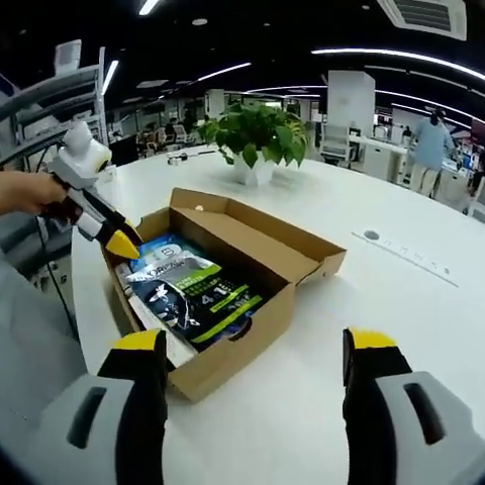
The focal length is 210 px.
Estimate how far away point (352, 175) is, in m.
0.886
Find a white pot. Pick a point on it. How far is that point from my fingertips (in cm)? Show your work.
Where the fingertips would meet: at (271, 325), depth ≈ 12.8 cm
White pot: at (258, 176), depth ≈ 72.3 cm
Forward = object depth − fingertip depth = 72.3 − 12.8 = 59.5 cm
Right of the fingertips ≈ 0.4 cm
Down from the fingertips ≈ -27.4 cm
Total distance = √(forward² + right² + down²) = √(59.5² + 0.4² + (-27.4)²) = 65.5 cm
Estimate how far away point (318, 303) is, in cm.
29.9
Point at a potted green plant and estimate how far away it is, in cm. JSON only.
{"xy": [256, 136], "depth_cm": 60.8}
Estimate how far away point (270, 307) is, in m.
0.195
